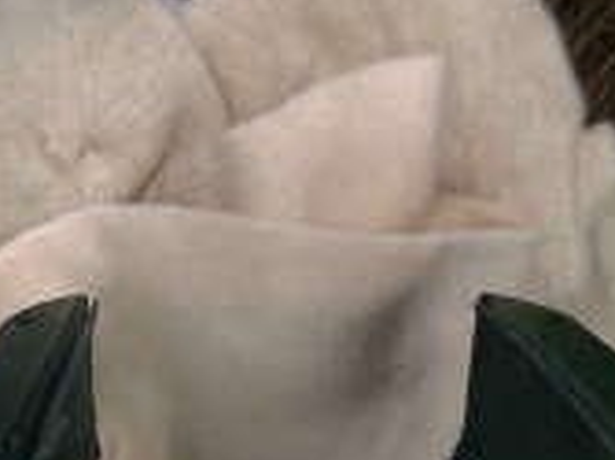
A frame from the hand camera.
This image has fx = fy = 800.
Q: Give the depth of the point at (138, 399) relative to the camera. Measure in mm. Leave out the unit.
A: 98
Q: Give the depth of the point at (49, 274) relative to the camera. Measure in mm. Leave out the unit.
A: 100
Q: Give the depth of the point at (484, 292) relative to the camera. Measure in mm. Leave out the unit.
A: 104
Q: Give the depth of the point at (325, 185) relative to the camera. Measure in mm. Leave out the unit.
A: 102
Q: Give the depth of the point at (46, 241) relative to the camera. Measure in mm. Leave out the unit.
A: 102
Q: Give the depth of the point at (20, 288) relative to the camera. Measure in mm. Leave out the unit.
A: 103
